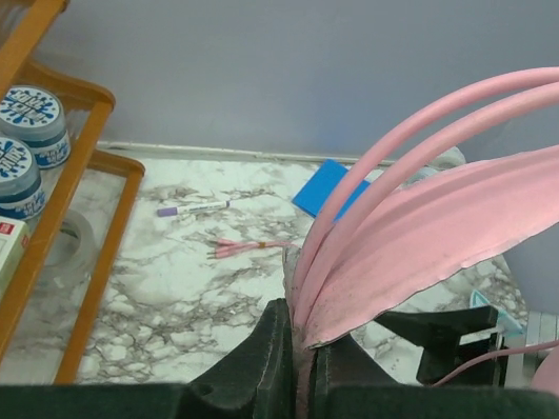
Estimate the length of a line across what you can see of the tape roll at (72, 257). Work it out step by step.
Physical size ≈ 10.0 cm
Edges: (58, 288), (86, 220)
Size in the image = sqrt((86 - 58)^2 + (288 - 220)^2) = 74 px
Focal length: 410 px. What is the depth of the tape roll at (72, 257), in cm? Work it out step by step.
Depth = focal length * physical size / size in the image = 410 * 10.0 / 74 = 55.4 cm
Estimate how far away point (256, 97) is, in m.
0.710
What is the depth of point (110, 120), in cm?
68.2
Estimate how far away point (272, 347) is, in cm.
9.6
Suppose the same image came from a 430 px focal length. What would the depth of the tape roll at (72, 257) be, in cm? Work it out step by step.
Depth = focal length * physical size / size in the image = 430 * 10.0 / 74 = 58.1 cm
